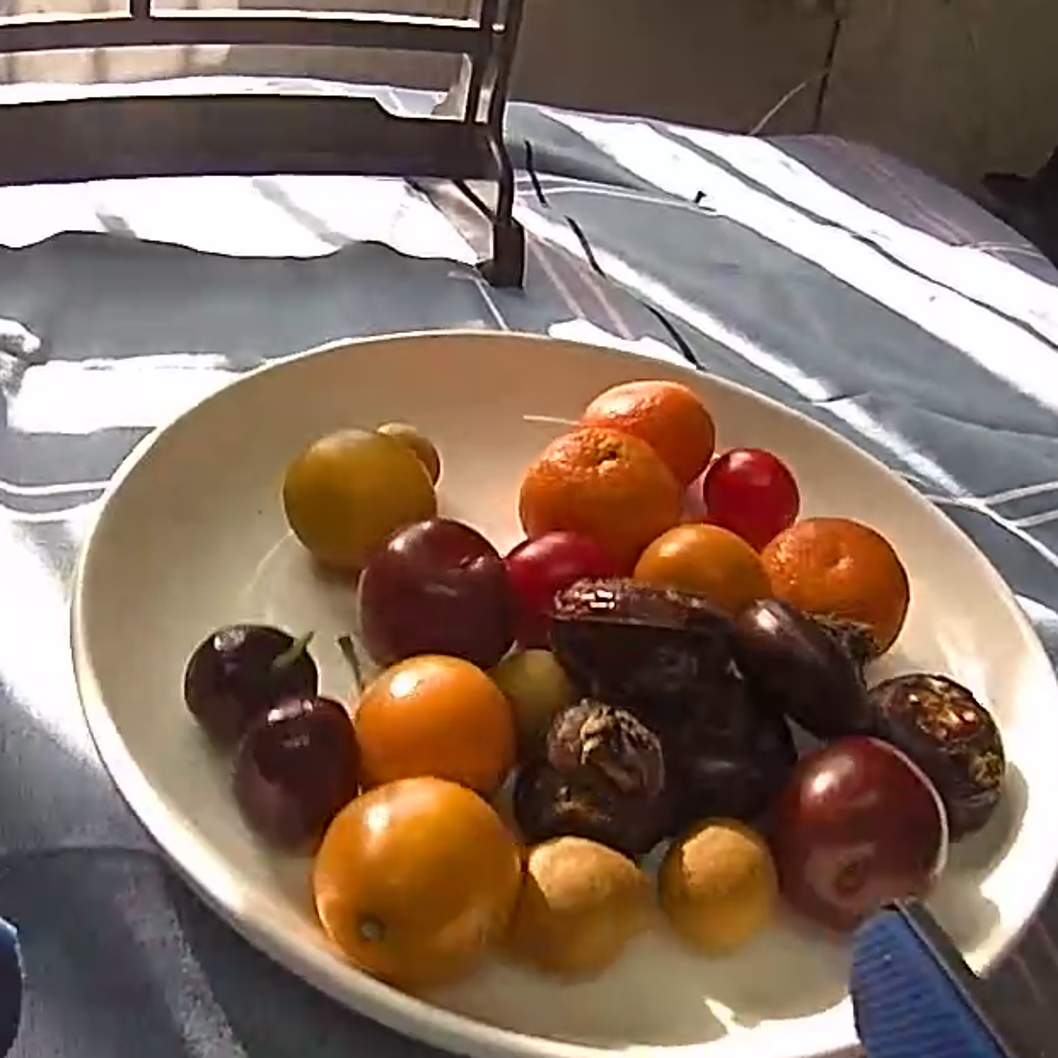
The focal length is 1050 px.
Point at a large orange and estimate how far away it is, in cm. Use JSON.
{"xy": [413, 881], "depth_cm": 17.8}
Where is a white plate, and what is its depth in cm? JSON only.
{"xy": [169, 599], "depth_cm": 25.2}
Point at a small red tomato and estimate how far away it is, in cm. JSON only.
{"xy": [748, 495], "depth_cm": 30.0}
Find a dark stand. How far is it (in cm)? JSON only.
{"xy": [147, 21], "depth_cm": 40.5}
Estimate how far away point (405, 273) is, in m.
0.468
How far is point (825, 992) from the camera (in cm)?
20.0
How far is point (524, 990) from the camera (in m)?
0.195
